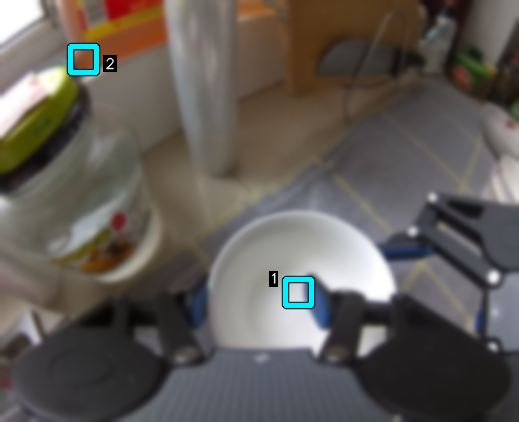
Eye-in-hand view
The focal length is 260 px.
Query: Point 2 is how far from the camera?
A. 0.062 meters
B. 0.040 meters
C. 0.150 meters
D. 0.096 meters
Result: C
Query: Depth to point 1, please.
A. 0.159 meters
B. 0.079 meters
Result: A
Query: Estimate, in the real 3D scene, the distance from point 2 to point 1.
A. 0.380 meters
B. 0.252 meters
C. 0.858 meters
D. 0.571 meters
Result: B
